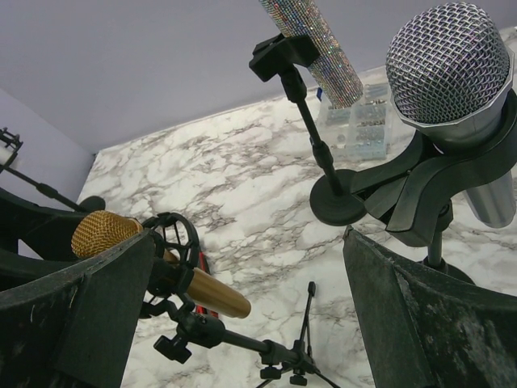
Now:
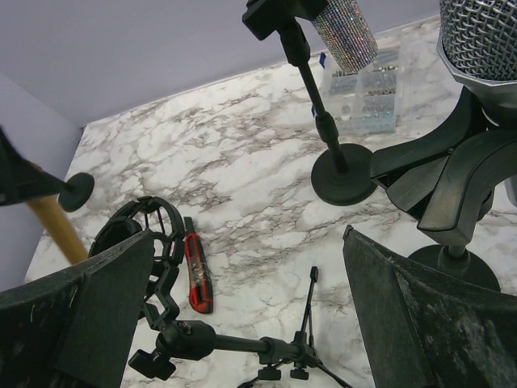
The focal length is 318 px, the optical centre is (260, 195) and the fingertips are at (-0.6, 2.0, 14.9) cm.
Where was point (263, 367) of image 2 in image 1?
[265, 367]
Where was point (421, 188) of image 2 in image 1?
[388, 201]
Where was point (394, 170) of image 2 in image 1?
[369, 187]
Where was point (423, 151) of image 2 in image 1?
[389, 172]
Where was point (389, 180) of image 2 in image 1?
[366, 195]
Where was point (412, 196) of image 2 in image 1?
[382, 206]
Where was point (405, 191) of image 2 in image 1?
[377, 203]
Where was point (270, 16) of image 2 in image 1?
[272, 63]
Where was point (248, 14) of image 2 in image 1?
[254, 61]
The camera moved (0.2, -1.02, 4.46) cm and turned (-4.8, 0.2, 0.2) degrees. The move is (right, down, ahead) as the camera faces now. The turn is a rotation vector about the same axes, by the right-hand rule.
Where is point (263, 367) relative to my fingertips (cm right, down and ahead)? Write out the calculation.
In image 1: (265, 367)
Lens distortion: small
Without the rotation = (265, 367) rotated by (4.8, -0.2, -0.2) degrees = (264, 334)
Parallax in y = 334 - 367 = -33 px
Pixels from centre = 334 - 195 = 139 px
Depth = (focal length · move down - pixels from centre · move ahead) / parallax = (318 · (-1.02) - 139 · 4.46) / (-33) = (-324.36 - 619.94) / (-33) = -944.3 / (-33) = 28.6 cm
Right of the camera = (x - centre x) · depth / focal length = (263 - 260) · 28.6 / 318 = 0.3 cm
Down from the camera = (y - centre y) · depth / focal length = (367 - 195) · 28.6 / 318 = 15.5 cm
From the fingertips = (right, down, depth) - fingertips = (0.3, 15.5, 28.6) - (-0.6, 2.0, 14.9) = (0.9, 13.5, 13.7) cm
Would the fingertips close on that exact spot? no
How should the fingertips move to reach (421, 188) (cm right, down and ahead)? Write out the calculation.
In image 1: (388, 201)
Lens distortion: small
Without the rotation = (388, 201) rotated by (4.8, -0.2, -0.2) degrees = (387, 174)
Parallax in x = 387 - 421 = -34 px
Pixels from centre = 387 - 260 = 127 px
Depth = (focal length · move right - pixels from centre · move ahead) / parallax = (318 · 0.2 - 127 · 4.46) / (-34) = (63.6 - 566.42) / (-34) = -502.82 / (-34) = 14.8 cm
Right of the camera = (x - centre x) · depth / focal length = (421 - 260) · 14.8 / 318 = 7.5 cm
Down from the camera = (y - centre y) · depth / focal length = (188 - 195) · 14.8 / 318 = -0.3 cm
From the fingertips = (right, down, depth) - fingertips = (7.5, -0.3, 14.8) - (-0.6, 2.0, 14.9) = (8.1, -2.3, -0.1) cm
Would the fingertips close on that exact spot? no
